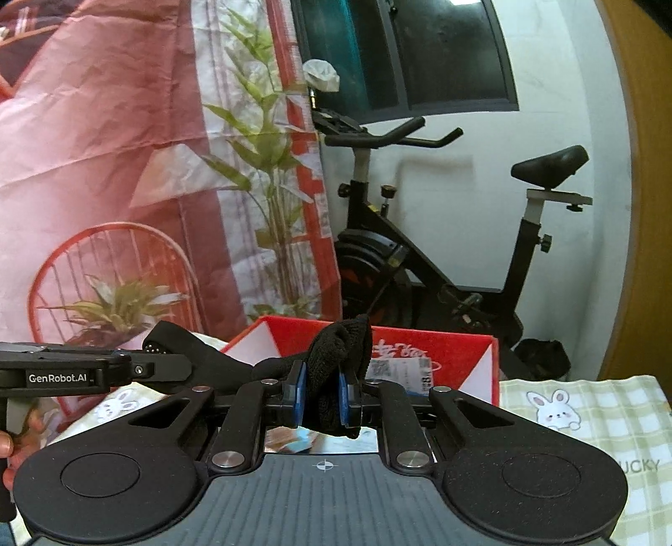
nearest to cam (pixel (364, 470)|pixel (268, 282))	Pixel (364, 470)
distance camera to pixel (526, 337)	109.5 centimetres
farther-by pixel (376, 248) vs pixel (243, 441)	99.7 centimetres
pixel (467, 230) depth from viewpoint	110.3 centimetres
